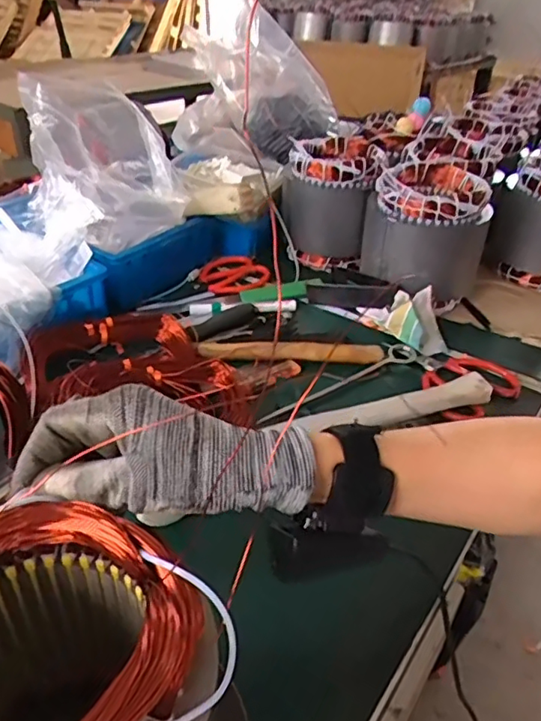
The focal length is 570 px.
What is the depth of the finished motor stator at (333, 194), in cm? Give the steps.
Opposite edges: (337, 134), (338, 262)
True span across the view ~ 19.5 cm
Apparent span = sqrt((338 - 337)**2 + (262 - 134)**2) = 128 px
Depth = focal length * true span / apparent span = 570 * 19.5 / 128 = 86.8 cm
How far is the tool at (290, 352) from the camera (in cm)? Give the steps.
Opposite edges: (197, 348), (384, 355)
True span across the view ~ 22.2 cm
Apparent span = sqrt((384 - 197)**2 + (355 - 348)**2) = 187 px
Depth = focal length * true span / apparent span = 570 * 22.2 / 187 = 67.7 cm
